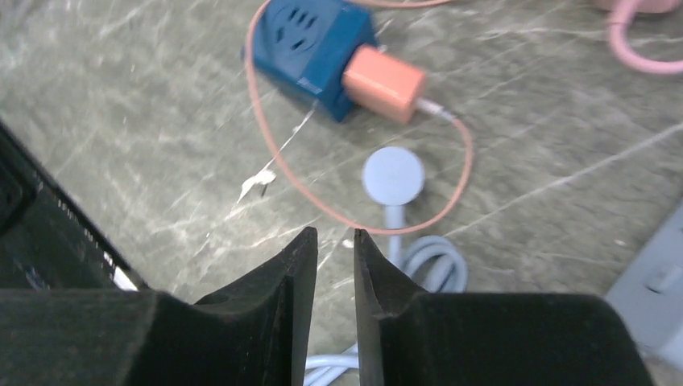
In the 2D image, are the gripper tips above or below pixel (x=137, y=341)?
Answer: Above.
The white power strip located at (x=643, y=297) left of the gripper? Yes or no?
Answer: No.
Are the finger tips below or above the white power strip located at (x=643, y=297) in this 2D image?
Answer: Above.
